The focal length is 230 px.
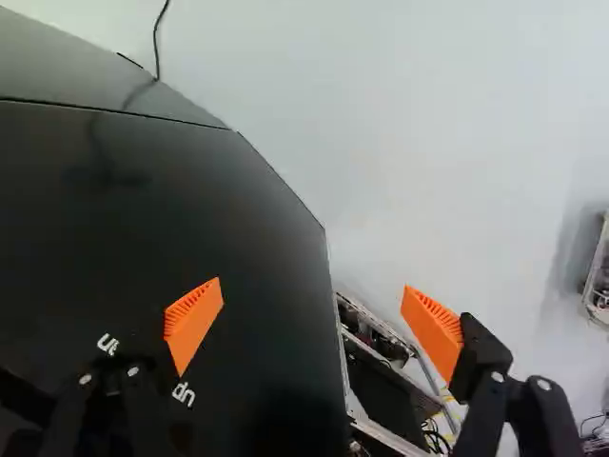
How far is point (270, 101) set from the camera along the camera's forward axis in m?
0.752

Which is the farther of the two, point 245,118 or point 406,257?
point 406,257

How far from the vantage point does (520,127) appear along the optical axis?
779 millimetres

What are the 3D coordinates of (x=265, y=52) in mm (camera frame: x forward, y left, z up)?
(702, 147, 581)

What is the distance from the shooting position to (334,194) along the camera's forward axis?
85.8cm

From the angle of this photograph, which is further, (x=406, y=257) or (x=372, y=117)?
(x=406, y=257)

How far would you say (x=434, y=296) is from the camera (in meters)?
1.037

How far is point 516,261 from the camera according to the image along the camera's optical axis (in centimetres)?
97.7

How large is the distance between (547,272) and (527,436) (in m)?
1.321

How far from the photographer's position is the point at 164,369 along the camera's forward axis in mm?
113

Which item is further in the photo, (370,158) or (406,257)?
(406,257)

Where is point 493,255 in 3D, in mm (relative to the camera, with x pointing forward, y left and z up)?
(967, -771, -71)

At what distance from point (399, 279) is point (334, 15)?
0.966m

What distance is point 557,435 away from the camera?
77 mm

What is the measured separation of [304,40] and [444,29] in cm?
43.3

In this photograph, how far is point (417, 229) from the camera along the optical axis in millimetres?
918

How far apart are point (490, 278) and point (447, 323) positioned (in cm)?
113.3

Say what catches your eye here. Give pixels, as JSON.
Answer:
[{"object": "fridge door", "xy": [190, 210]}]
